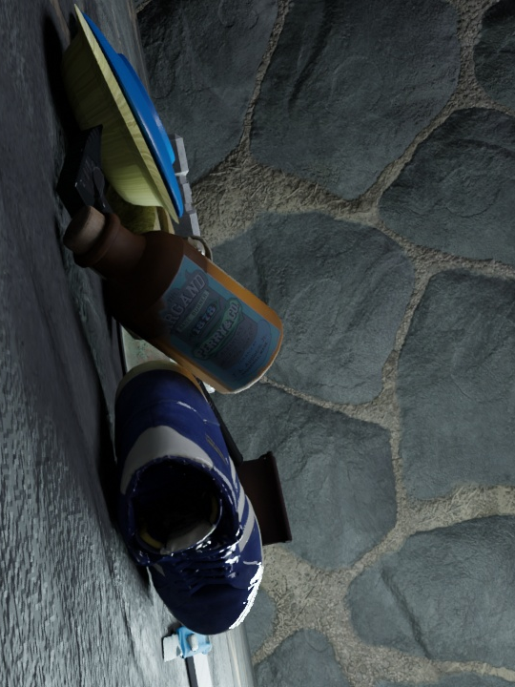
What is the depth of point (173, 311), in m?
0.534
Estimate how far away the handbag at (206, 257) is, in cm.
92.1
